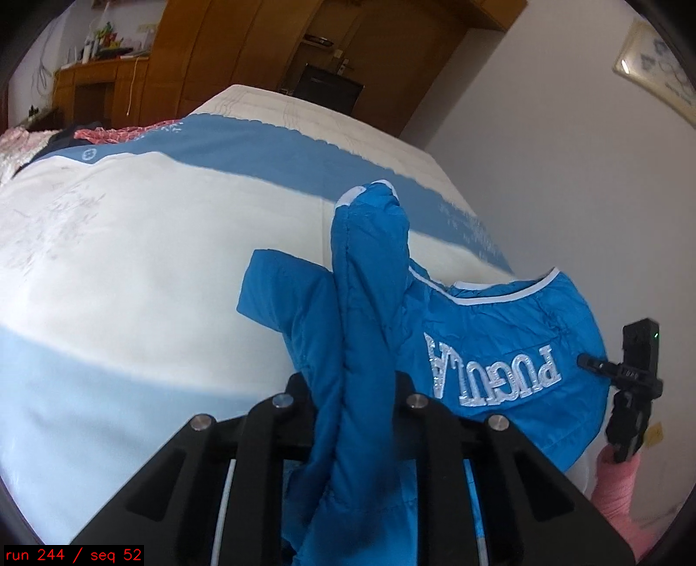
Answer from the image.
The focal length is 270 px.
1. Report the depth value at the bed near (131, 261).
Approx. 21.2 centimetres.
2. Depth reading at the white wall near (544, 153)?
Approx. 102.0 centimetres.
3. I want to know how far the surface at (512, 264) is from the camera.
Approx. 119.5 centimetres.
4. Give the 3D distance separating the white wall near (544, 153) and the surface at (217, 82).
Approx. 215.0 centimetres.
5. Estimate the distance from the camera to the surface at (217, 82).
Approx. 131.5 centimetres.
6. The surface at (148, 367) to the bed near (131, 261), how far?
Approx. 12.1 centimetres.
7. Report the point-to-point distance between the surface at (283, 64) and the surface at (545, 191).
Approx. 183.1 centimetres.
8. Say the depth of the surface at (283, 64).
Approx. 134.0 centimetres.
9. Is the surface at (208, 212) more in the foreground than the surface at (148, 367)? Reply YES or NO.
NO.
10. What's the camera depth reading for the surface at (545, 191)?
Approx. 102.7 centimetres.
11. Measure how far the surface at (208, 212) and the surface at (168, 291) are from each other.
Approx. 13.2 centimetres.
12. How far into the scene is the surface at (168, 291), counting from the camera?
Approx. 21.9 centimetres.
